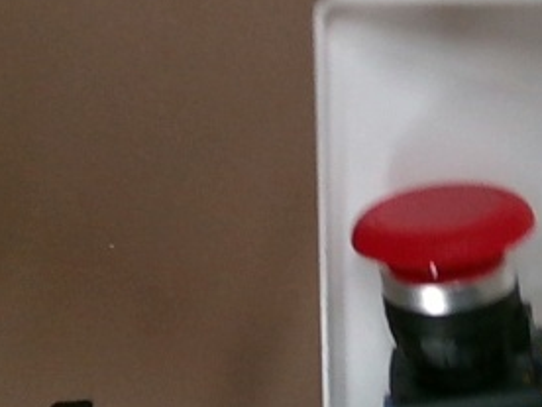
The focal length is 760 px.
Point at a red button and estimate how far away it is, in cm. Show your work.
Pixel: (440, 231)
Edge pixels: (352, 237), (532, 227)
Span in the image = sqrt((532 - 352)^2 + (237 - 227)^2) = 180 px
Physical span: about 3.8 cm
Distance = focal length * physical span / span in the image = 760 * 3.8 / 180 = 16.0 cm
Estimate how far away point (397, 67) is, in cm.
20.3
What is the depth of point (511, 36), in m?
0.206
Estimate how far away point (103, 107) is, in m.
0.335
